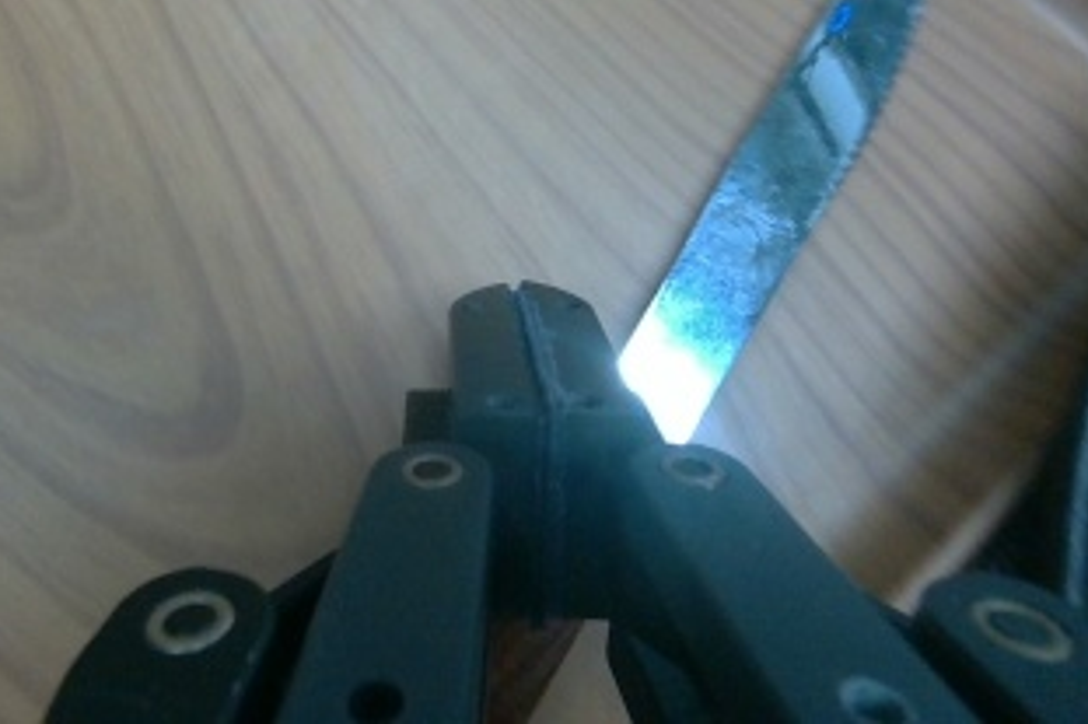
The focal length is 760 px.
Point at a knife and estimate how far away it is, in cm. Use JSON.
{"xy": [785, 183], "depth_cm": 11.5}
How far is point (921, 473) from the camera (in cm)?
10.8
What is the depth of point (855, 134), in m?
0.115
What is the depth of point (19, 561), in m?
0.112
